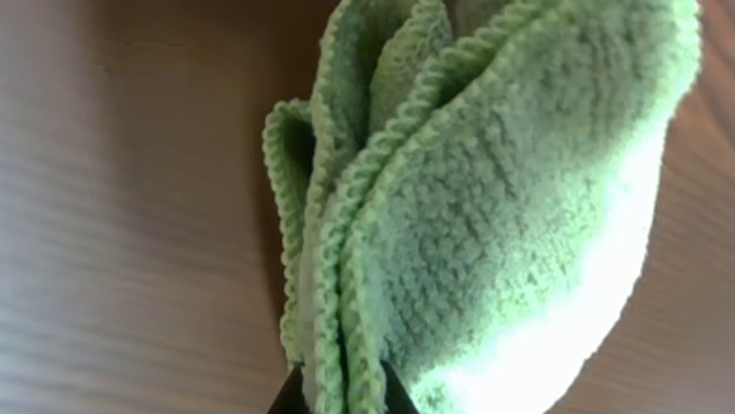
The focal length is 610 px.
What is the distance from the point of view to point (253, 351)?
0.174m

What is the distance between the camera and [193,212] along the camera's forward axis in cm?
15.0

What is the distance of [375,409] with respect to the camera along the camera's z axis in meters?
0.072

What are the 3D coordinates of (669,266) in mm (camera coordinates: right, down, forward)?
(124, 24, 258)

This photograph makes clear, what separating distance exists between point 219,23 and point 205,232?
53 millimetres

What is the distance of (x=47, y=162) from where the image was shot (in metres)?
0.129

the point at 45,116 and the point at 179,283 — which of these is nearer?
the point at 45,116

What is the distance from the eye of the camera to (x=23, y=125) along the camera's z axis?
0.406 ft

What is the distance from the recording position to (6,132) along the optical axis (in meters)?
0.123

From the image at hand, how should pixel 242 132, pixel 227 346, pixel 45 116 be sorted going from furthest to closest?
pixel 227 346, pixel 242 132, pixel 45 116

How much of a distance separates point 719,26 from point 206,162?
189 millimetres

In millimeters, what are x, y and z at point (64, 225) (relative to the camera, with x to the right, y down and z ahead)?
(-70, 4, 136)

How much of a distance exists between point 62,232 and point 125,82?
38 mm

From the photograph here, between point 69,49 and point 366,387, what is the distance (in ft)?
0.318

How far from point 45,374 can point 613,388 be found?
8.93 inches

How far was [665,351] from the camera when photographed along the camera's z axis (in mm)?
281

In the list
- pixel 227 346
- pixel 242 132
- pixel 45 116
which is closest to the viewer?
pixel 45 116

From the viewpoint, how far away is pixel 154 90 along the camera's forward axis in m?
0.134

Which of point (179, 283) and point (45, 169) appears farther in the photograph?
point (179, 283)

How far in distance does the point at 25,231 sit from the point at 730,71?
243 millimetres

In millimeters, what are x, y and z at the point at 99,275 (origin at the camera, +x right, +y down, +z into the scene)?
(-66, 17, 144)

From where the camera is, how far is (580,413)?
265 mm
